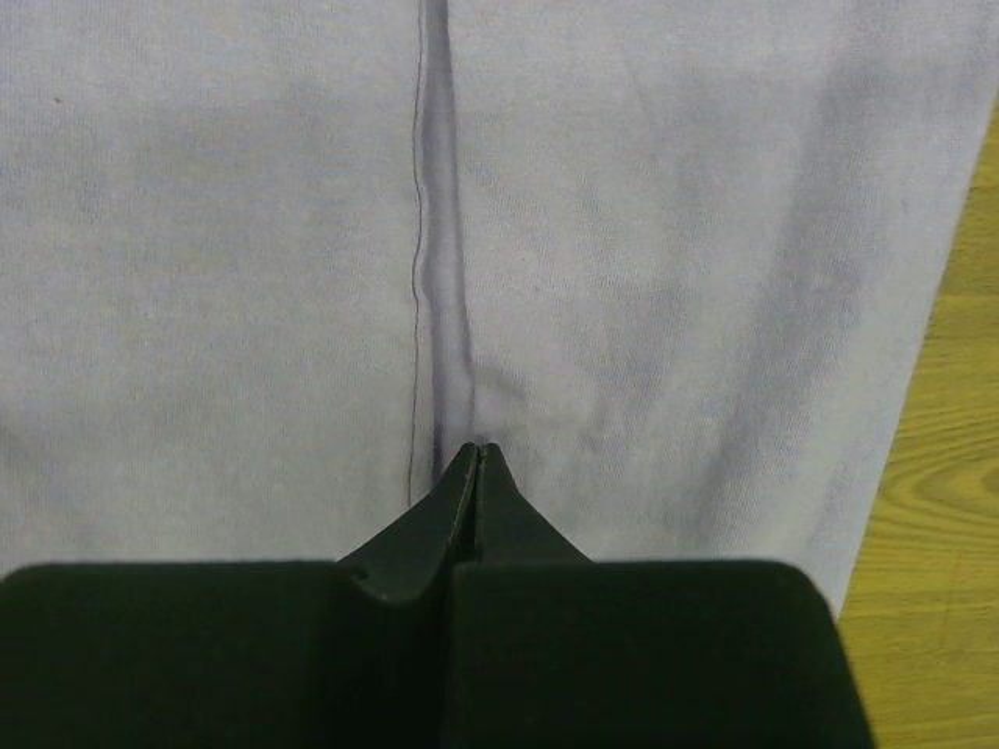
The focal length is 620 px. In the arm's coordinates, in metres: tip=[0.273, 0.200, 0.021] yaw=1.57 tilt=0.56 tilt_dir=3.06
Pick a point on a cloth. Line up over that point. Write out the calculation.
Cloth: pixel (323, 242)
Going straight down, the gripper lands at: (478, 447)
Gap right in the picture ≈ -0.033 m
Gap up in the picture ≈ 0.052 m
Picture right, in the arm's axes = (cos(yaw), sin(yaw)) = (cos(1.57), sin(1.57)) = (0.001, 1.000)
Picture up, in the arm's axes = (-sin(yaw), cos(yaw)) = (-1.000, 0.001)
Move = gap right × picture right + gap up × picture up = -0.033 × (0.001, 1.000) + 0.052 × (-1.000, 0.001) = (-0.052, -0.033) m
New position = tip + move = (0.273, 0.200) + (-0.052, -0.033) = (0.221, 0.167) m
Distance to move = √((-0.052)² + (-0.033)²) = 0.062 m
Lined up before the move (within 0.02 m)? 0.062 ≥ 0.02, so no
